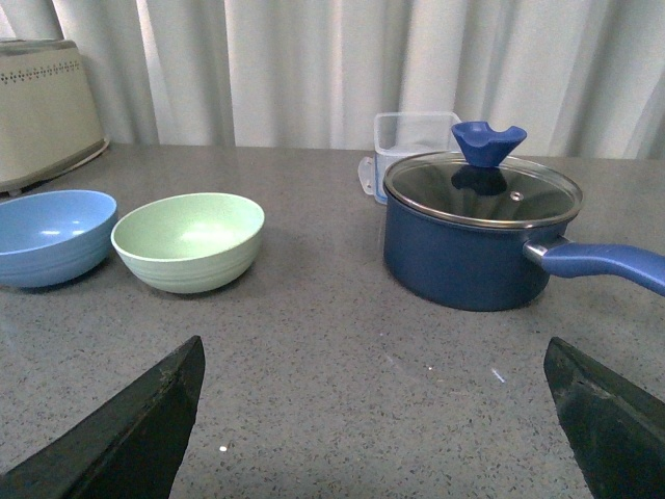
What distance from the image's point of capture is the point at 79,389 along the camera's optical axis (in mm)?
287

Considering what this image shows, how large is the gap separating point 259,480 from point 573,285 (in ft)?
1.086

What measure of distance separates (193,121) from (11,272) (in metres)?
0.504

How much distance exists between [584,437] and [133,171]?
2.376 ft

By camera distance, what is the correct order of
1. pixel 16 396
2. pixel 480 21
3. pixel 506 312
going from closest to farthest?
pixel 16 396
pixel 506 312
pixel 480 21

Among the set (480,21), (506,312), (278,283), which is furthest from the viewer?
(480,21)

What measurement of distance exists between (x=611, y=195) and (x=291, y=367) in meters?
0.538

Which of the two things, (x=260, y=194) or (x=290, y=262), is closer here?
(x=290, y=262)

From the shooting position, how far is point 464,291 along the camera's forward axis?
34.9cm

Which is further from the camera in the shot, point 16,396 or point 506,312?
point 506,312

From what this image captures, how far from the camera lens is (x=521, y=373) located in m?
0.299

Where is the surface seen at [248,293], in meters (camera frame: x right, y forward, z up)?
(-0.078, 0.383, -0.036)

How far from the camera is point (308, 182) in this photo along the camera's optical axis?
627 millimetres

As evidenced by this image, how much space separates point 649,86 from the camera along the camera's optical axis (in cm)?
66.2

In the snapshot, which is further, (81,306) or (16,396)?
(81,306)

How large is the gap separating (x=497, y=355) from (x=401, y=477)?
129 millimetres

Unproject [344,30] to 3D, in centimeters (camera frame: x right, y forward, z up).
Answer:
(1.8, 66.4, 36.2)

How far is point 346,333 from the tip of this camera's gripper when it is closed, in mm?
239

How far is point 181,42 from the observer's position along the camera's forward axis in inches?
27.56

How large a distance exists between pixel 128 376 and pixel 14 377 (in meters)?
0.083

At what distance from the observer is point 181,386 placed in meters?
0.085

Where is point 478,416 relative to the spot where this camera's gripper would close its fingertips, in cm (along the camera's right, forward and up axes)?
(8.6, 16.7, -8.2)

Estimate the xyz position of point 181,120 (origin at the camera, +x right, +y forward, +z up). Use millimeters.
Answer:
(-285, 774, 253)

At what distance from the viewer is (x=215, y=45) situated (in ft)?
2.389

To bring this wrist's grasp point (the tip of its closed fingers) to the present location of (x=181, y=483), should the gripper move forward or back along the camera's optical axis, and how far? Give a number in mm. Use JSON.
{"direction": "forward", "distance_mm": 130}

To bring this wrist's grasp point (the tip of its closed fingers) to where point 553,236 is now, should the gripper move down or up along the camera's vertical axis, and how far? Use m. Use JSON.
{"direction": "up", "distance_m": 0.037}

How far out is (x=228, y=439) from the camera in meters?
0.254
